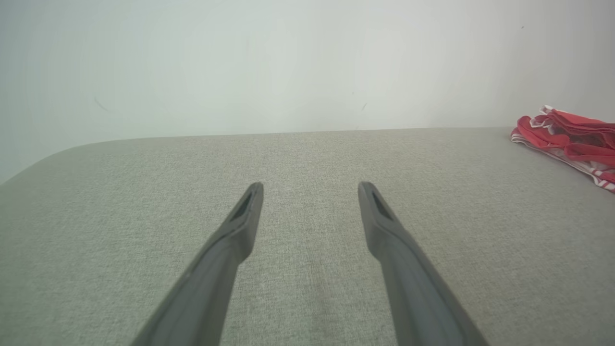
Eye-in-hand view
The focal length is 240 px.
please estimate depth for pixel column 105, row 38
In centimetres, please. 41.6 cm.
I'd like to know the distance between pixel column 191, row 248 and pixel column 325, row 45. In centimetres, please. 48.0 cm.
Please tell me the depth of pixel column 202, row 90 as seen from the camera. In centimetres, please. 49.5 cm.
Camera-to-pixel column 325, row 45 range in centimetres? 49.1 cm.
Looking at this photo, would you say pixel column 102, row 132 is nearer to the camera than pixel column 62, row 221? Nope.
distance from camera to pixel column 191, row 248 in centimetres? 19.0 cm.
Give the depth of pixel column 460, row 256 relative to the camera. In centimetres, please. 19.5 cm.
